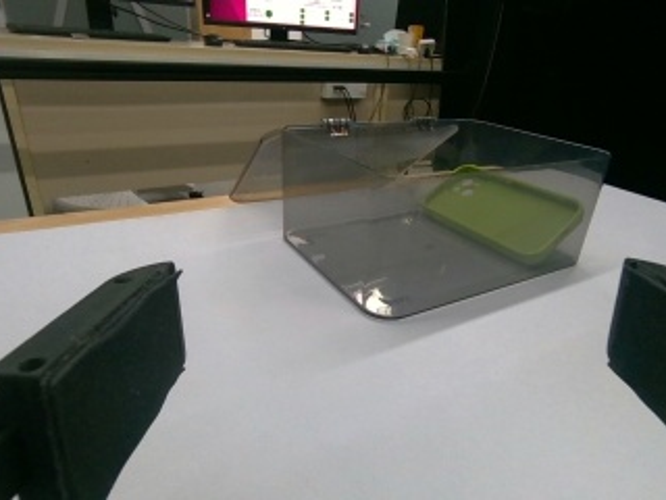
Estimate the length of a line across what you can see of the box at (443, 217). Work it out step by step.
Real span ≈ 25.7 cm
Edges: (283, 221), (591, 214)
Apparent span = √((591 − 283)² + (221 − 214)²) = 308 px
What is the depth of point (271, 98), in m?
1.503
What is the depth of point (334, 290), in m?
0.333
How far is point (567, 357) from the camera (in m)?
0.276
